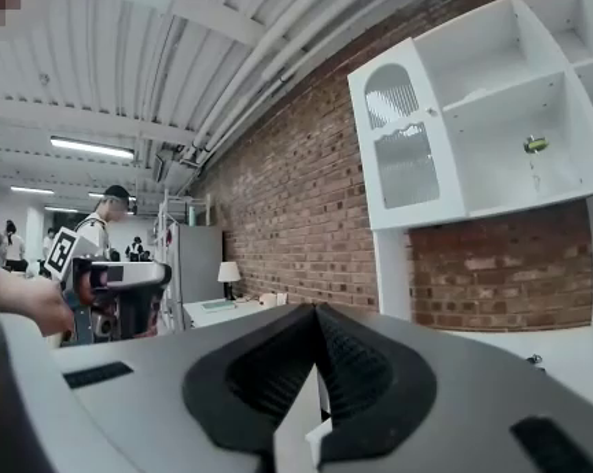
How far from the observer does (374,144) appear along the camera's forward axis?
24.90 inches

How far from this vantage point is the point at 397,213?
588 millimetres

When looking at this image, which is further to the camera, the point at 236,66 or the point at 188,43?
the point at 236,66

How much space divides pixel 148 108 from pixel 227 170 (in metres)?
1.314

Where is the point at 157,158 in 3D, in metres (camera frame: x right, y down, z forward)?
(-2.310, -1.206, 2.954)

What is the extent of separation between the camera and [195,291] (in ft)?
7.156

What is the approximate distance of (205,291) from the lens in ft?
7.398

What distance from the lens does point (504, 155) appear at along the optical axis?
1.501 feet

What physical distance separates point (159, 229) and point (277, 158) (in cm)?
269.2

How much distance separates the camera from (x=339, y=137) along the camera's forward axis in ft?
3.765

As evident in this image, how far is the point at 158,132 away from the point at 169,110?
0.431 meters

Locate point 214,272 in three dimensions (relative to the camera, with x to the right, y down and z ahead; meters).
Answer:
(-0.938, 0.421, 2.360)

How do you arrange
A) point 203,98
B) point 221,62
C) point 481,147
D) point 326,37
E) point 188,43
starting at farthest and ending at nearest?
point 203,98 > point 221,62 > point 188,43 > point 326,37 > point 481,147

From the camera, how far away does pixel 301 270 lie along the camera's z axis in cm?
145.8

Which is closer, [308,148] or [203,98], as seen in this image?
[308,148]

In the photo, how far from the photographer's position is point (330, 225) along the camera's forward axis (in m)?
1.238

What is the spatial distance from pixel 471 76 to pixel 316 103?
3.361 feet

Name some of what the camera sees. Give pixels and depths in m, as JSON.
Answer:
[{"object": "lamp", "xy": [229, 272], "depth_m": 1.961}]
